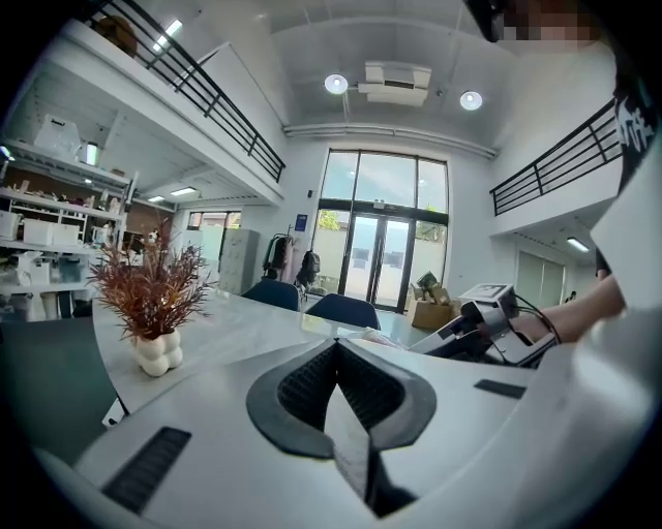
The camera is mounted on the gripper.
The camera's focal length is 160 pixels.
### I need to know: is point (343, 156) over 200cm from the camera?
Yes.

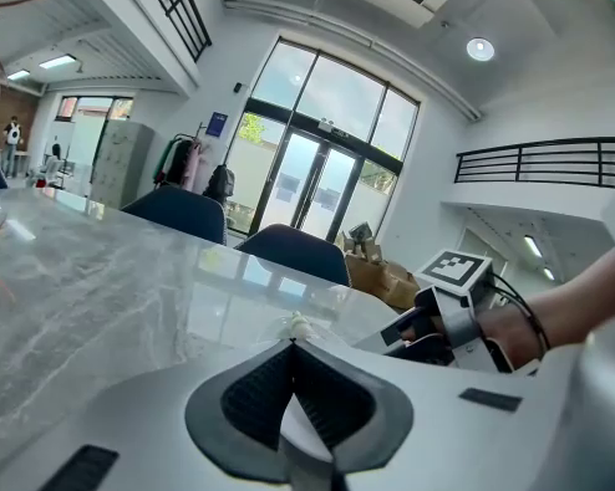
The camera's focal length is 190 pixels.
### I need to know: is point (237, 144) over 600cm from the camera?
No.

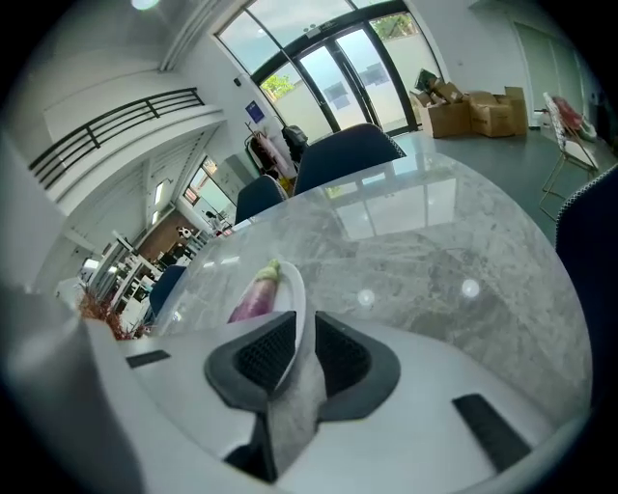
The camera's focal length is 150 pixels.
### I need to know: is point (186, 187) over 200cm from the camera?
Yes.

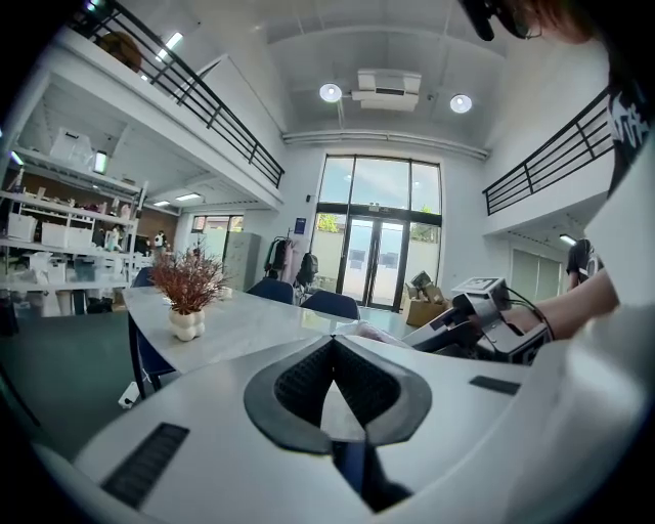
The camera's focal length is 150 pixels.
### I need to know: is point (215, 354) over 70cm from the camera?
No.

